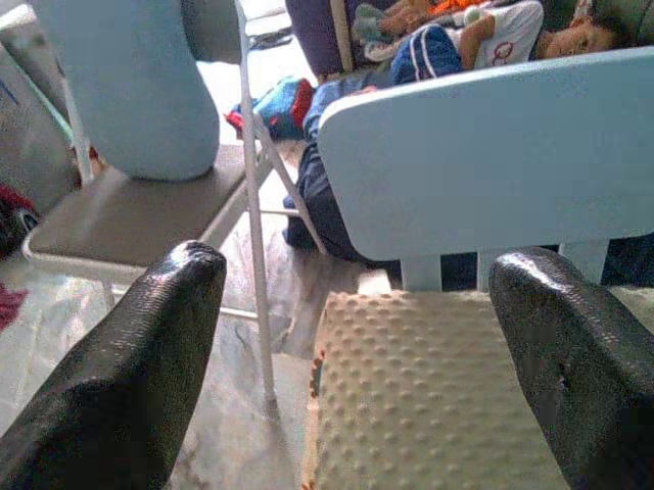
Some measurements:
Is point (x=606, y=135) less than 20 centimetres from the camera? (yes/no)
no
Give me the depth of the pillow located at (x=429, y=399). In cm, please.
Approximately 39.7 centimetres.
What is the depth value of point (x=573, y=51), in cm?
The camera is 99.9 centimetres from point (x=573, y=51).
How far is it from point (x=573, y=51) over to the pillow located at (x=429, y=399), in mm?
It's about 994 millimetres.
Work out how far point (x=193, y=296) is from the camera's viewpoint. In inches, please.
Depth: 3.2 inches.
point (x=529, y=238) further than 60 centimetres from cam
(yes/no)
no
